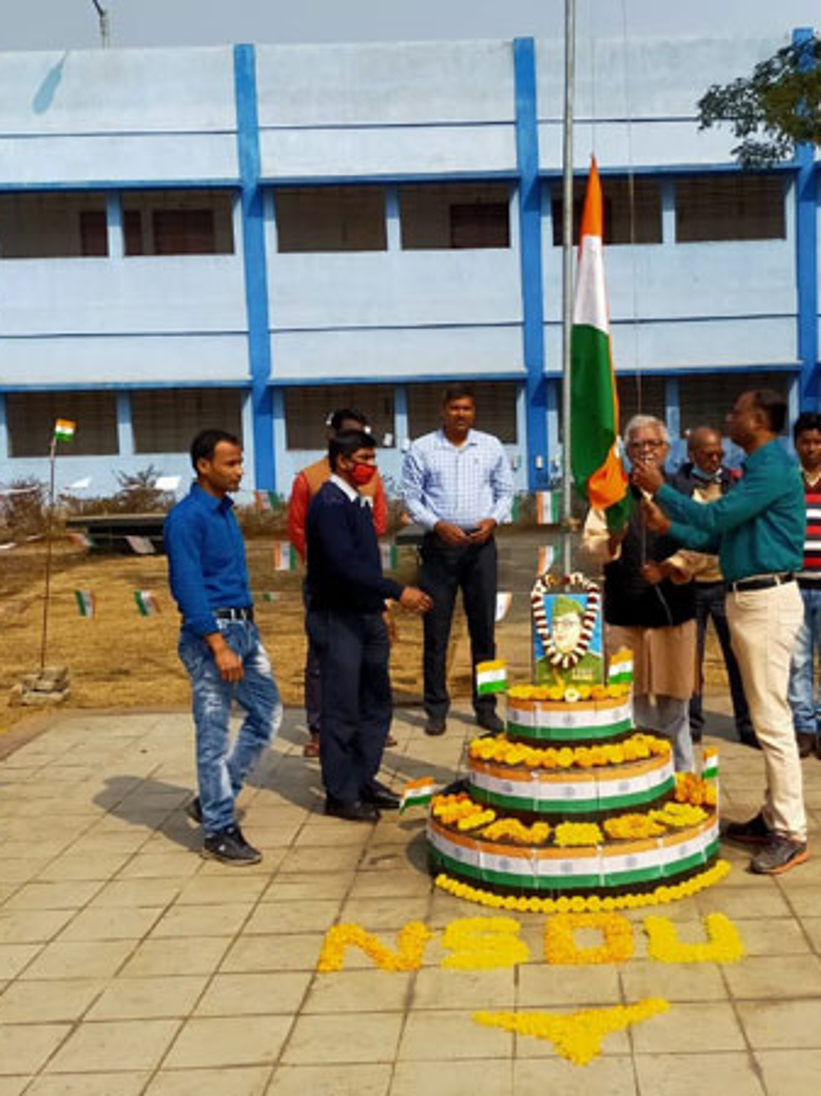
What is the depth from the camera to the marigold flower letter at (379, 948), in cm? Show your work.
Edge pixels: (320, 948), (428, 945)
Physical size parallel to the image plane ≈ 37.5 cm
Apparent size = √((428 - 320)² + (948 - 945)²) = 108 px
Focal length ≈ 1250 px
Distance = focal length · physical size / apparent size = 1250 · 37.5 / 108 = 434.0 cm
